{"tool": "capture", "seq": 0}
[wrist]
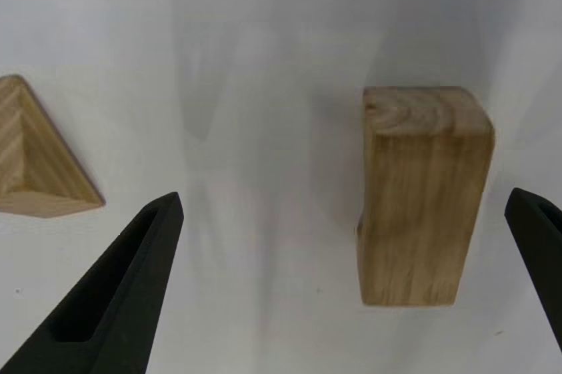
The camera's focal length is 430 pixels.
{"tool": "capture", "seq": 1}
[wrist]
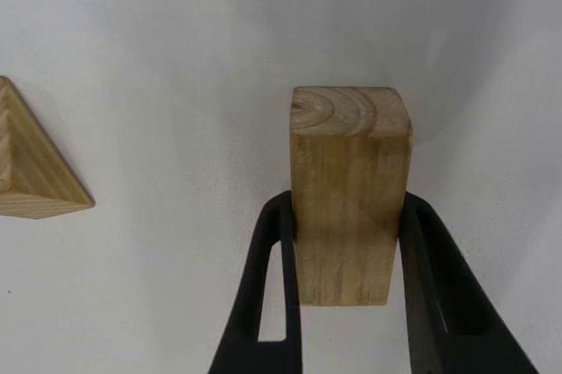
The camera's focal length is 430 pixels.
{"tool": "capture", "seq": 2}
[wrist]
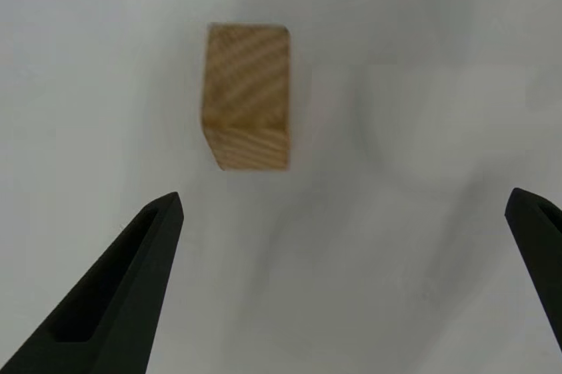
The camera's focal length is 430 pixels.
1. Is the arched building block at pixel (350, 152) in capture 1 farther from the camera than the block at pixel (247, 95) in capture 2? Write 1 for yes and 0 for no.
0
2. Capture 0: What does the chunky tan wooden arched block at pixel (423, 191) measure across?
3.0 centimeters
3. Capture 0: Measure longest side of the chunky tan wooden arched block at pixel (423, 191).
6.6 centimeters
